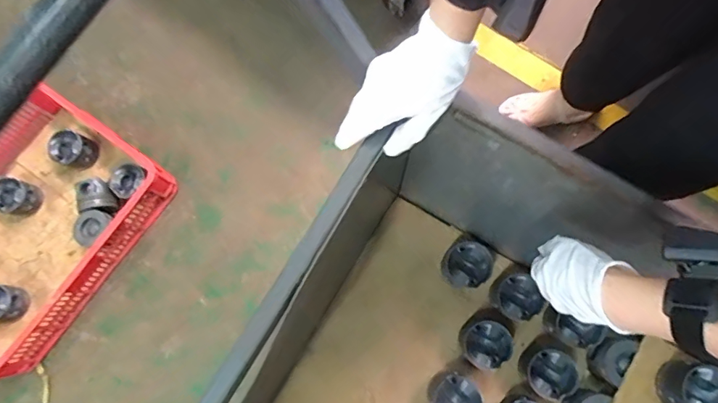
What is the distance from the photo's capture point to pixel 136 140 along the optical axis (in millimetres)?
1175

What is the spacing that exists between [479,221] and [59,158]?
39.62 inches

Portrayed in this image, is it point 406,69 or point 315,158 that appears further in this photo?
point 315,158

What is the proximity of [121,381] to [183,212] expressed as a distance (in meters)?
0.413

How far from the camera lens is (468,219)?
0.882 meters

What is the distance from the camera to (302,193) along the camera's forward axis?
1158 millimetres

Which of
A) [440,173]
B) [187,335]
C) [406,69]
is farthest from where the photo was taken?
[187,335]

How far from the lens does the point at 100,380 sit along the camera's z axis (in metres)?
1.051

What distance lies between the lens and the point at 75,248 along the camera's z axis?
1.114 meters

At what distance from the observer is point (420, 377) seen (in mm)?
911

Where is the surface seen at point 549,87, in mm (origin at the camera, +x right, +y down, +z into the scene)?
(509, -305, 1222)

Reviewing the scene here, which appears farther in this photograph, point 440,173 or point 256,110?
point 256,110

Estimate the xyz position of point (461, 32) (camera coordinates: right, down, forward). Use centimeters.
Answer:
(10.0, -16.6, 44.7)

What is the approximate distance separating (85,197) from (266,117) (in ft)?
1.548

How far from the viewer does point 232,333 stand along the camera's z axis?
1.089 m

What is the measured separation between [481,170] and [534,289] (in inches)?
14.71

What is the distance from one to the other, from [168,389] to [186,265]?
283mm

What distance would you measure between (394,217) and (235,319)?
46.9 centimetres

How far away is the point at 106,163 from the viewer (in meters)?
1.155

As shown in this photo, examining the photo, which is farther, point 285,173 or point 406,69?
point 285,173

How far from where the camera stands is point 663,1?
57.1 centimetres

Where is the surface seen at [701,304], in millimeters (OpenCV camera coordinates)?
(248, 74, 331)

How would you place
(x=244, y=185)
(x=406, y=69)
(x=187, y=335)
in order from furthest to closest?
(x=244, y=185) > (x=187, y=335) > (x=406, y=69)
